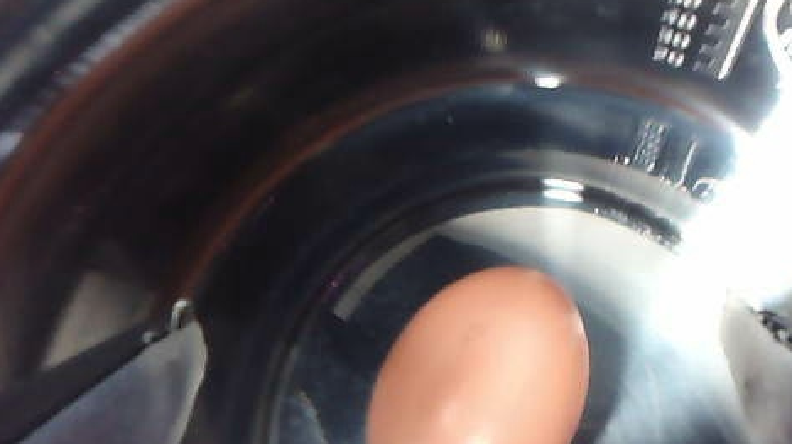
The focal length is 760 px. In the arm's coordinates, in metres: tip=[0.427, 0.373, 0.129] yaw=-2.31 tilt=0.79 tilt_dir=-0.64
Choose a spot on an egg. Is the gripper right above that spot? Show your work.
Egg: pixel (478, 394)
Going straight down, the gripper lands at: (476, 344)
Error right in the picture: about 0.001 m
Error up in the picture: about -0.010 m
Picture right, in the arm's axes = (cos(yaw), sin(yaw)) = (cos(-2.31), sin(-2.31)) = (-0.674, -0.739)
Picture up, in the arm's axes = (-sin(yaw), cos(yaw)) = (0.739, -0.674)
Move = error right * picture right + error up * picture up = 0.001 * (-0.674, -0.739) + (-0.010) * (0.739, -0.674) = (-0.008, 0.006) m
Target = tip + move = (0.427, 0.373) + (-0.008, 0.006) = (0.419, 0.379) m
Length of the move = sqrt((-0.008)^2 + 0.006^2) = 0.010 m
Lined up (within 0.02 m)? 0.010 < 0.02, so yes
